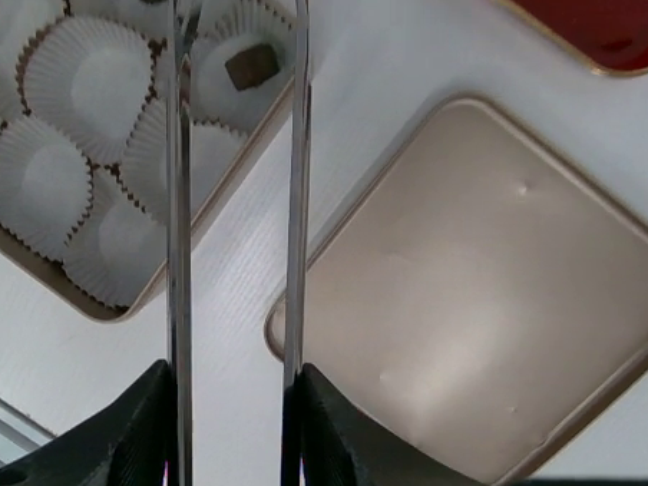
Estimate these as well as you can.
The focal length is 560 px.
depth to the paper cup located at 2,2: 307 millimeters.
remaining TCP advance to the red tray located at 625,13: 208 millimeters.
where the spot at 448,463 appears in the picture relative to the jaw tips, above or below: Below.
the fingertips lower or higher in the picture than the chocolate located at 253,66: Lower.
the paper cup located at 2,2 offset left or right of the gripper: Left 132 millimeters.
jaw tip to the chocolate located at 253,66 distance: 202 millimeters.
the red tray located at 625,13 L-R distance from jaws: Right 192 millimeters.
